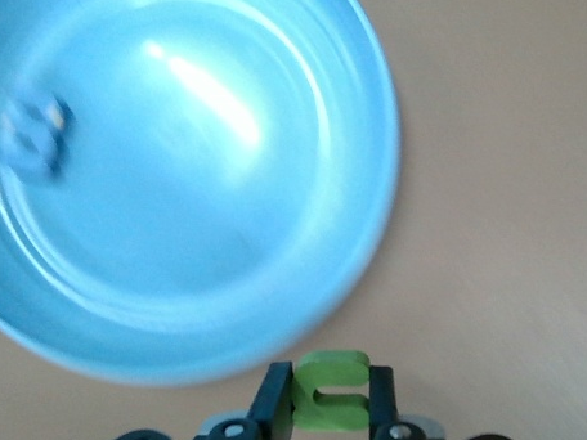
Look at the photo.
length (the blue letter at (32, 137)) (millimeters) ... 37
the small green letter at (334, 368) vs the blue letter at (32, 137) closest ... small green letter
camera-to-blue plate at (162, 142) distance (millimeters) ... 223
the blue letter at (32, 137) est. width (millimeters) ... 25
